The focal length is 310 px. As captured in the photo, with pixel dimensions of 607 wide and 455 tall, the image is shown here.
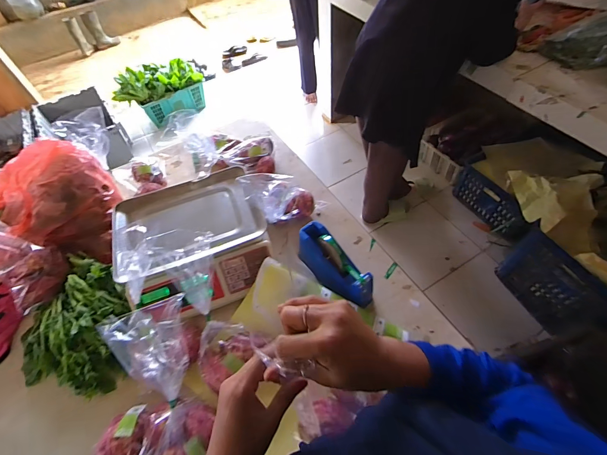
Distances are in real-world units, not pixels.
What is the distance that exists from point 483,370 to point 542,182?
141.4cm

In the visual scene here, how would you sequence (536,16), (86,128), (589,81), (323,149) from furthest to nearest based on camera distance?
(323,149)
(536,16)
(589,81)
(86,128)

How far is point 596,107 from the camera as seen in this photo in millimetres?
938

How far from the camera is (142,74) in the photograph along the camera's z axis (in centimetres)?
209.2

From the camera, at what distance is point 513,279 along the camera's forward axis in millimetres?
1427

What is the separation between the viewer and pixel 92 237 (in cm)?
78.9

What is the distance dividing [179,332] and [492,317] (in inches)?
59.69

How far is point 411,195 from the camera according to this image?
174.4 centimetres

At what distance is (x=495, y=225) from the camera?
1.664 m

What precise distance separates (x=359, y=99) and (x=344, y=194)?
2.863ft

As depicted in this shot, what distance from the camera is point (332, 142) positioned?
83.59 inches

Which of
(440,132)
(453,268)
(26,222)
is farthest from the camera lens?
(440,132)

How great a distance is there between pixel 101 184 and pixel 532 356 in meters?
1.597

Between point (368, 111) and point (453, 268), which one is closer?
point (368, 111)

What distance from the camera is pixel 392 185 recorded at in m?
1.443

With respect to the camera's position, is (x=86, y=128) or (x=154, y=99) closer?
(x=86, y=128)

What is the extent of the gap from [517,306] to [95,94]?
2.762 m

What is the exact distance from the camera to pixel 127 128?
2225mm

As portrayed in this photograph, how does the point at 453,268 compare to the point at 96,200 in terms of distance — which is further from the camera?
the point at 453,268

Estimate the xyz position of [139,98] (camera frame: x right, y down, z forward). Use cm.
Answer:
(-108.8, -86.2, 208.8)

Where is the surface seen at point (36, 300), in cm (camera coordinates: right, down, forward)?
(-58.1, 15.9, 68.4)

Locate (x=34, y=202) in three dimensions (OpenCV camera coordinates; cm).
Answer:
(-61.4, -5.7, 71.7)

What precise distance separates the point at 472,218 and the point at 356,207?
632mm
